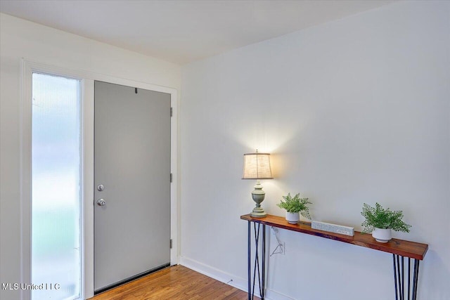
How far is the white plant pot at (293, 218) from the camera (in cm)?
218.6
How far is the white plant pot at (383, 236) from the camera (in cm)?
174.5
